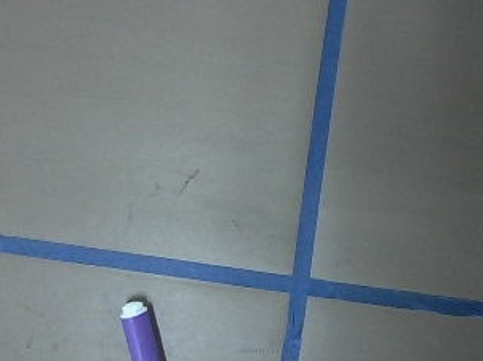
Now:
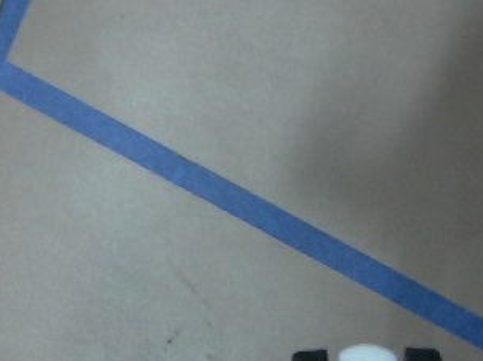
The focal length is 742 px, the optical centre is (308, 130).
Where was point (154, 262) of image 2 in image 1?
[4, 302]
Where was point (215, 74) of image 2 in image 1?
[2, 183]
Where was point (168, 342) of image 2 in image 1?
[28, 347]
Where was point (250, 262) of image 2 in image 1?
[57, 281]
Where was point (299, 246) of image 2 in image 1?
[81, 261]
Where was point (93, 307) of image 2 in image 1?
out of view
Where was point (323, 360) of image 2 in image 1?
on the gripper
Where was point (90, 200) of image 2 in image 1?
out of view
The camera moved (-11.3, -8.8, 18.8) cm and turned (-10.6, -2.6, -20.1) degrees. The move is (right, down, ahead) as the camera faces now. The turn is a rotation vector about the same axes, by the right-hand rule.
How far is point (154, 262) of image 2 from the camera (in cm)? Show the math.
In image 1: (4, 302)
Lens distortion: small
Without the rotation = (4, 302) rotated by (10.6, 2.6, 20.1) degrees = (30, 58)
Disparity in y = 58 - 262 = -204 px
Pixels from centre = 58 - 130 = -72 px
Depth = (focal length · move down - pixels from centre · move ahead) / disparity = (742 · (-8.8) - (-72) · 18.8) / (-204) = (-6529.6 - (-1353.6)) / (-204) = -5176 / (-204) = 25.4 cm
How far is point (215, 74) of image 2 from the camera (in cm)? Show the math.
In image 1: (2, 183)
Lens distortion: small
Without the rotation = (2, 183) rotated by (10.6, 2.6, 20.1) degrees = (60, -55)
Disparity in x = 60 - 215 = -155 px
Pixels from centre = 60 - 308 = -248 px
Depth = (focal length · move right - pixels from centre · move ahead) / disparity = (742 · (-11.3) - (-248) · 18.8) / (-155) = (-8384.6 - (-4662.4)) / (-155) = -3722.2 / (-155) = 24.0 cm
